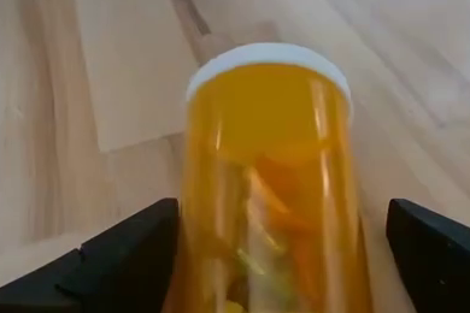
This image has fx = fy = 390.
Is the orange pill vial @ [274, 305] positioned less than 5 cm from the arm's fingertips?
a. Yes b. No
a.
